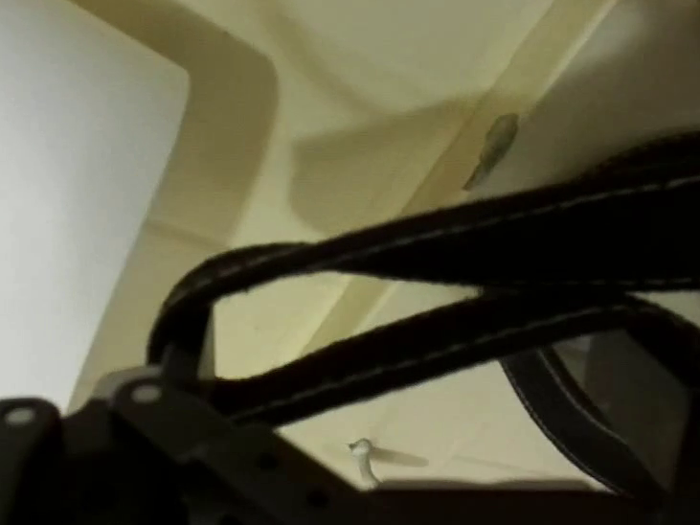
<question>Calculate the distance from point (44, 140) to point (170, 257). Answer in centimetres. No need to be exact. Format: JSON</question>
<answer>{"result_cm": 11}</answer>
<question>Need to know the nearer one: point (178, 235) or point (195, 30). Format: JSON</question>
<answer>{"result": "point (195, 30)"}</answer>
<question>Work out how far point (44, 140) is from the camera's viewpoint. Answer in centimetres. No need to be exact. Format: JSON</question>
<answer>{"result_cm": 15}</answer>
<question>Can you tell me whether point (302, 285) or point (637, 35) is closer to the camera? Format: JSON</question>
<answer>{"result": "point (637, 35)"}</answer>
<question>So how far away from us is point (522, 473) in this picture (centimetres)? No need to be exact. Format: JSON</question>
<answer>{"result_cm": 36}</answer>
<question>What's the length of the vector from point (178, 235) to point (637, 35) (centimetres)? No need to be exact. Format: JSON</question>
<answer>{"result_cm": 16}</answer>
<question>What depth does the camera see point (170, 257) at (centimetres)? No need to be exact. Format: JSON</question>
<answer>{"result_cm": 25}</answer>
